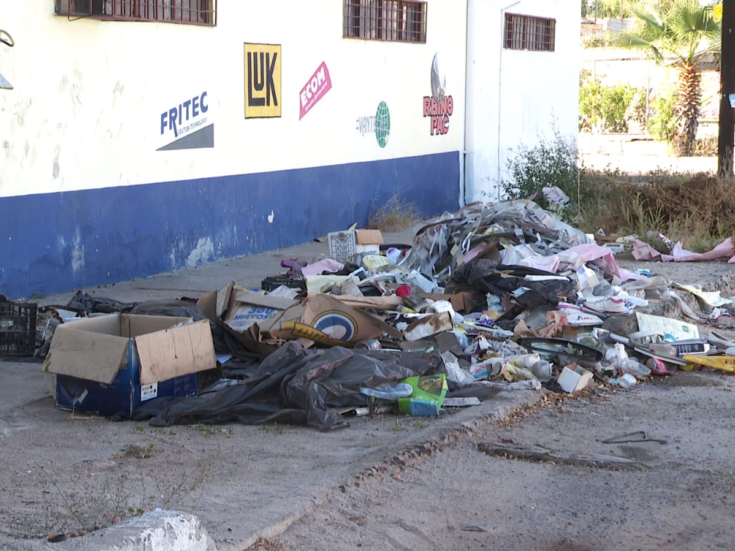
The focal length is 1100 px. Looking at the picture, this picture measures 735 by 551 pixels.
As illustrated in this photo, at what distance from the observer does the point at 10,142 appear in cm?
915

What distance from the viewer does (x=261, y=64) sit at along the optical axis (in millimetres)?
12641

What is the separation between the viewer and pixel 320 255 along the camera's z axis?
1280 cm

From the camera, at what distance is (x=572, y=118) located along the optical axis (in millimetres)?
22619

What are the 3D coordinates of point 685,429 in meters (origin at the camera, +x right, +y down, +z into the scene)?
(1.78, 0.86, 6.22)

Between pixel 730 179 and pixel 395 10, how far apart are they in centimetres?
540

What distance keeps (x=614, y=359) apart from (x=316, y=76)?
740 cm

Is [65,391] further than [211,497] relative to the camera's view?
Yes

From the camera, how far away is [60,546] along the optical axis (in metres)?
3.64

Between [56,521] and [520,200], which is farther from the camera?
[520,200]

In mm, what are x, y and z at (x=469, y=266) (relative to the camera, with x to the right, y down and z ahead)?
(831, -75, 9005)

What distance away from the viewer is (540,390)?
22.4 feet

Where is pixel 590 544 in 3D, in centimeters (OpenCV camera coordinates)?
(90, 109, 447)

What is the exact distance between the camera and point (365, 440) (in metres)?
5.65

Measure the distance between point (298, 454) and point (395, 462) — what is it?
50cm

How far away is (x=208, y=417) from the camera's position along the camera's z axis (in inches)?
234

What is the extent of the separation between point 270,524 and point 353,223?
10880 mm

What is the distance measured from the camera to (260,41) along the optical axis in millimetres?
12625

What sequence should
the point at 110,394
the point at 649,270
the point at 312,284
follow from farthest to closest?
the point at 649,270
the point at 312,284
the point at 110,394

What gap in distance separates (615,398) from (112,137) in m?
5.63

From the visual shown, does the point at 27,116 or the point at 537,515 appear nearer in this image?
the point at 537,515

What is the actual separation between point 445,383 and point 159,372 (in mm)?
1639

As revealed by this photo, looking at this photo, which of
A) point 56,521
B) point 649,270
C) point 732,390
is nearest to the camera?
point 56,521
